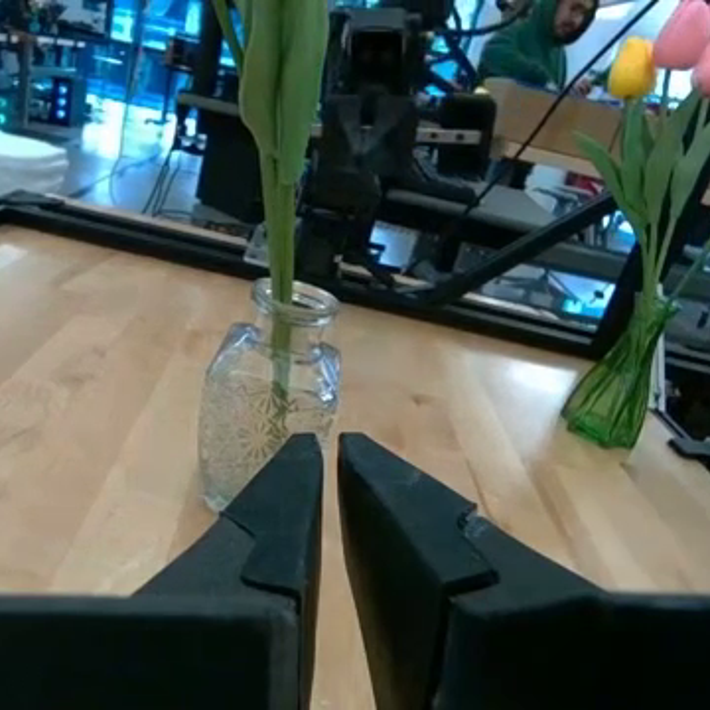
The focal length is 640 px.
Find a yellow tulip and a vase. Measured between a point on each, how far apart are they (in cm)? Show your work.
Yellow tulip: at (634, 75), depth ≈ 49.0 cm
Vase: at (271, 383), depth ≈ 31.8 cm
Offset in the image plane ≈ 36.5 cm
Depth offset = 49.0 - 31.8 = 17.2 cm
Distance = √(offset in the image plane² + depth offset²) = √(36.5² + 17.2²) = 40.3 cm
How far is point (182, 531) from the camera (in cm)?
34.1
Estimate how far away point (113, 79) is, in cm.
453.6
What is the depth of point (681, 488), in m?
0.513
